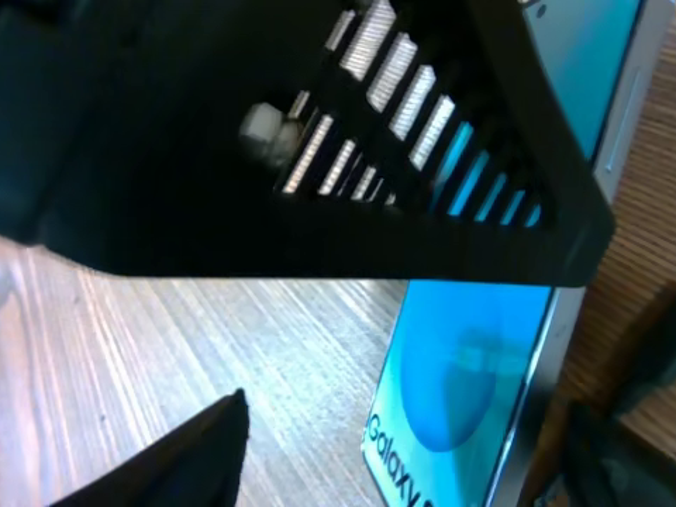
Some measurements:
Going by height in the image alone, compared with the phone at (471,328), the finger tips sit lower.
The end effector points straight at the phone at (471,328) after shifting 0.016 metres to the right and 0.008 metres up.
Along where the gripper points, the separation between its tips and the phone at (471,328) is 0.022 metres.
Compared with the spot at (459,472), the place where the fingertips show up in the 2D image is higher.
